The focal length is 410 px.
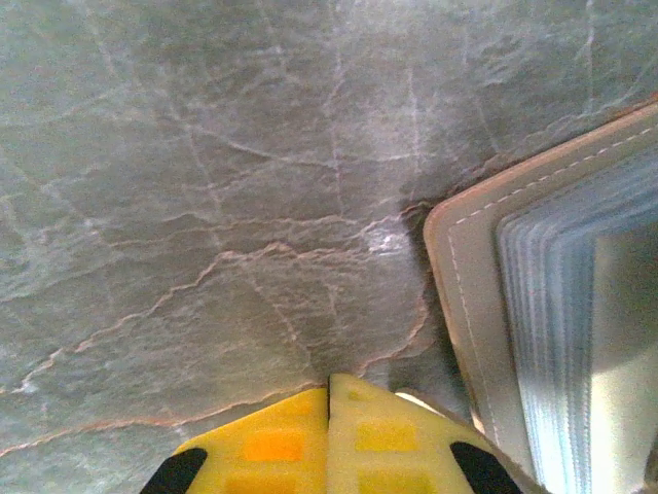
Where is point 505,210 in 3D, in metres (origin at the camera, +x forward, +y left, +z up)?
(0.075, -0.034, 0.007)

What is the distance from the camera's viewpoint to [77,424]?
3.41 inches

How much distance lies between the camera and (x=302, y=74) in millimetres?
63

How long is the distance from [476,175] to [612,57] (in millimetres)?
30

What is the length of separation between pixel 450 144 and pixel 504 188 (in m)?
0.013

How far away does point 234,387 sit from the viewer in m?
0.089

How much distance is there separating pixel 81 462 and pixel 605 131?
13.1cm

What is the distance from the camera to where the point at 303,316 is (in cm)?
8.4

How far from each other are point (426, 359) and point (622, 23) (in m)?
0.075

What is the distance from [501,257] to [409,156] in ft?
0.086

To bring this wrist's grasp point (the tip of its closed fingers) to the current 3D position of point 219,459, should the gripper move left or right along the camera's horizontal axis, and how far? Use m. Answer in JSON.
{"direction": "left", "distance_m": 0.017}

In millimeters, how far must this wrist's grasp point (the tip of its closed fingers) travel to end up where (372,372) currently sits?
12

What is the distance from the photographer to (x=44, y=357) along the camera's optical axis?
0.255 ft

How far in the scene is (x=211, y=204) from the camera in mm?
70

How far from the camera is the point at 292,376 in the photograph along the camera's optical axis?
0.298 ft

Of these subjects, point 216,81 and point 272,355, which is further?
point 272,355

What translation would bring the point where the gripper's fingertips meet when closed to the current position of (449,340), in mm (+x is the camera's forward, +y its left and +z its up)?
(1, -28, 13)

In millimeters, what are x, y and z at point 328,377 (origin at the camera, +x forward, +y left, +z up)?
(93, -1, -30)

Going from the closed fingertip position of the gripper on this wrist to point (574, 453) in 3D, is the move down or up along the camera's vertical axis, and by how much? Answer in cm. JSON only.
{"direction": "down", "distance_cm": 1.9}

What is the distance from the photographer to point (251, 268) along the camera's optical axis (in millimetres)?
77

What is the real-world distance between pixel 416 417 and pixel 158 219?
57 millimetres

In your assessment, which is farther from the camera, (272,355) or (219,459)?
(272,355)

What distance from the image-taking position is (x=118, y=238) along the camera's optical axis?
70mm

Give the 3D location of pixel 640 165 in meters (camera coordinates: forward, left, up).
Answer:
(0.073, -0.058, 0.015)

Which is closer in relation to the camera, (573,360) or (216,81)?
(216,81)
